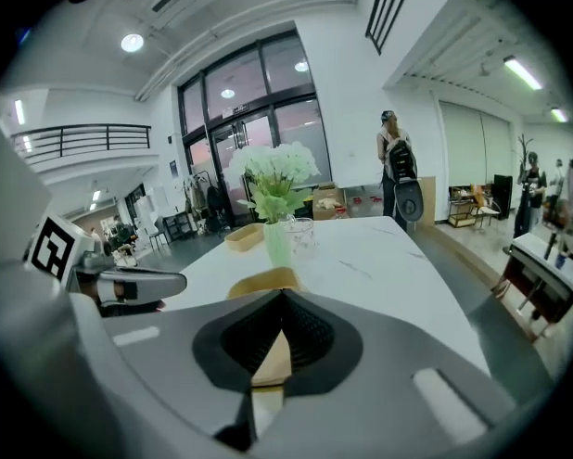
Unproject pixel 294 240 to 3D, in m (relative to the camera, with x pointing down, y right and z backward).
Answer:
(0.029, 0.021, -0.370)

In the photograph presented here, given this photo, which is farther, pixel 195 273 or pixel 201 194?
pixel 201 194

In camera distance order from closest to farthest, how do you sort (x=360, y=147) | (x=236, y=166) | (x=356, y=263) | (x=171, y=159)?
(x=236, y=166)
(x=356, y=263)
(x=360, y=147)
(x=171, y=159)

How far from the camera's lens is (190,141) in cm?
291.5

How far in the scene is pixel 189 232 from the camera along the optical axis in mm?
3552

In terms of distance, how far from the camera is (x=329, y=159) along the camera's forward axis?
237.0 centimetres

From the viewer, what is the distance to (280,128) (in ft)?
8.14

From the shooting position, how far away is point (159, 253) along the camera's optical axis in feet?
9.12

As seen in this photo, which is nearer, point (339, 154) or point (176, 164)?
point (339, 154)

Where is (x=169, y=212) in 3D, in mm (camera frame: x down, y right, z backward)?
(-464, -3551, -3502)

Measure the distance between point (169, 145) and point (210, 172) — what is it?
1.54 m

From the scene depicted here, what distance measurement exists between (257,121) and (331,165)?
6.051 ft

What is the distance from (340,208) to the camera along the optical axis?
1665 mm

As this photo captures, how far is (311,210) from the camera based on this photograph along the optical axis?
2396mm

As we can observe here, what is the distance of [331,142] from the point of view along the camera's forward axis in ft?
7.00

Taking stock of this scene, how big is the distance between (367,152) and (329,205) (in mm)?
1268

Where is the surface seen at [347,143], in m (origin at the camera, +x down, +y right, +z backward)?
(-1.467, 1.049, -2.058)

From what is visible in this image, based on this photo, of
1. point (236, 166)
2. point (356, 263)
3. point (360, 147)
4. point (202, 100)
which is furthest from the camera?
point (202, 100)

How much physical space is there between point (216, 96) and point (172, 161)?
204.9cm

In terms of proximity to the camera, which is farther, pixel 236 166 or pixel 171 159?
pixel 171 159

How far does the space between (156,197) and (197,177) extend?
175.2cm

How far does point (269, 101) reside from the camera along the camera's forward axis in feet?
7.22

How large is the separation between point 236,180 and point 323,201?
2.16m
